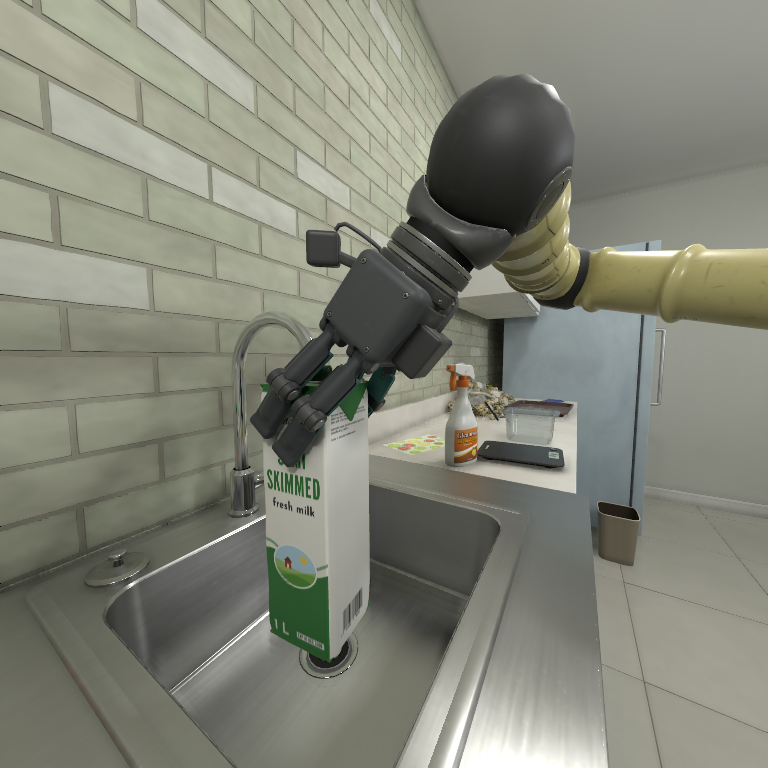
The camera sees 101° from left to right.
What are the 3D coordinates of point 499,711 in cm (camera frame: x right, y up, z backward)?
(9.4, -26.5, -25.5)

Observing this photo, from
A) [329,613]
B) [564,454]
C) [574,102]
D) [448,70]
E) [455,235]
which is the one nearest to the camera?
[455,235]

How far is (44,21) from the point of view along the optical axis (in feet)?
1.302

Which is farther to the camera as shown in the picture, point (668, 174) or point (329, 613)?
point (668, 174)

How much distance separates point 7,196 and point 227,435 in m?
0.436

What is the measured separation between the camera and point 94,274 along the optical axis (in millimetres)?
448

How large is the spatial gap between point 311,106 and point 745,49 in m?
2.054

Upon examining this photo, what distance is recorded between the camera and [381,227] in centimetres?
107.8

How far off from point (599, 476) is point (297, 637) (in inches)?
92.18

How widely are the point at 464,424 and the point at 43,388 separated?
30.56 inches

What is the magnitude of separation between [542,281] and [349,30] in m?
1.036

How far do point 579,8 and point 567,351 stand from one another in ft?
5.196

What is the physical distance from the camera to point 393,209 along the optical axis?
44.88 inches

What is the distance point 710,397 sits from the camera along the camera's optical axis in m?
2.434

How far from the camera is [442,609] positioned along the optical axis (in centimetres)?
57.2

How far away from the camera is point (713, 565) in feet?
5.901

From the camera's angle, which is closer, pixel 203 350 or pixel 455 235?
pixel 455 235

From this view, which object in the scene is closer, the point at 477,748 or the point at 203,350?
the point at 477,748

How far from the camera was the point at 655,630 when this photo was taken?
1.373 meters

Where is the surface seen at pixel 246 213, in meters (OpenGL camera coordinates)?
(-0.282, 0.349, -0.645)

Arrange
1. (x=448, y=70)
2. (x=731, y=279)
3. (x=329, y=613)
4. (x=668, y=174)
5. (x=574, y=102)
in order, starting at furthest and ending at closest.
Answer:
(x=668, y=174) > (x=574, y=102) > (x=448, y=70) > (x=731, y=279) > (x=329, y=613)

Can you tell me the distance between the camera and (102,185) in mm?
451

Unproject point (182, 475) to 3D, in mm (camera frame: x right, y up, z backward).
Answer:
(-359, -163, -562)
